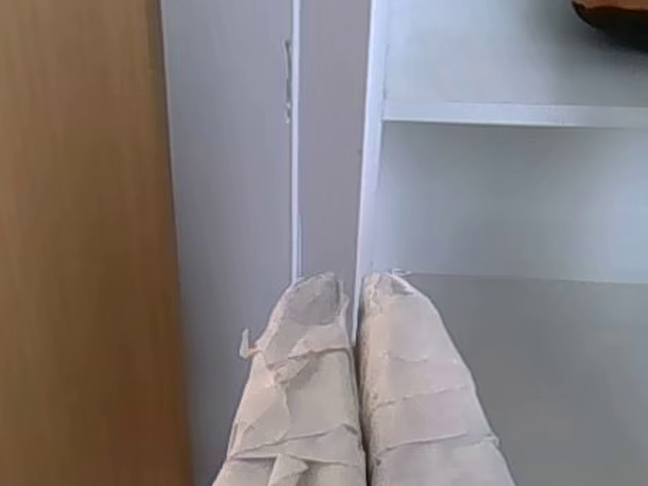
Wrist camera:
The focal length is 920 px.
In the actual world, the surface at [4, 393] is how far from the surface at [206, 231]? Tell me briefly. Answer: The surface at [4, 393] and the surface at [206, 231] sit about 0.20 m from each other.
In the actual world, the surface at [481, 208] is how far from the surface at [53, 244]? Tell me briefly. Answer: The surface at [481, 208] and the surface at [53, 244] sit about 0.89 m from each other.
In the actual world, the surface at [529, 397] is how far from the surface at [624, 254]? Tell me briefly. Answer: The surface at [529, 397] and the surface at [624, 254] sit about 0.31 m from each other.
